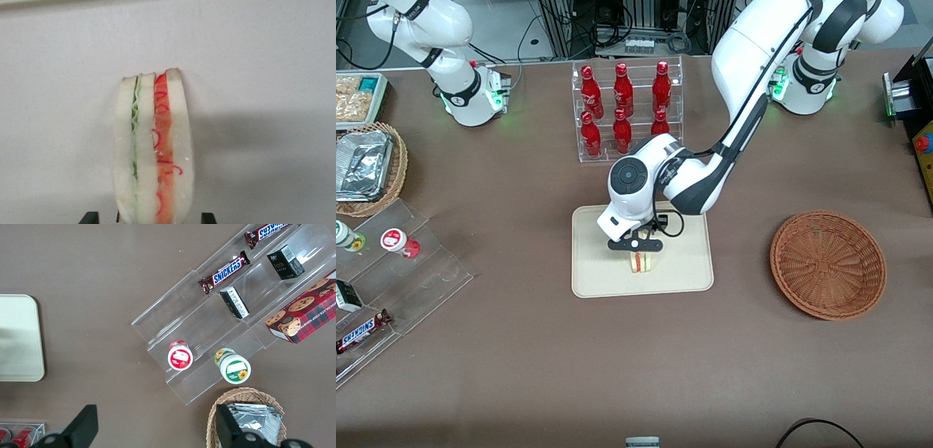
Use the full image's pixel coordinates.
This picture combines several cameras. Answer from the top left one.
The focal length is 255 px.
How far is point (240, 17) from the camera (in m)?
0.193
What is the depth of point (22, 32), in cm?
19.9
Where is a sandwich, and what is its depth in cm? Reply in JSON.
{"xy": [152, 178], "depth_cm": 14.6}
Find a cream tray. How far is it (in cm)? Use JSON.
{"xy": [286, 78], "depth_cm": 20.2}
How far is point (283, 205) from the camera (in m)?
0.228
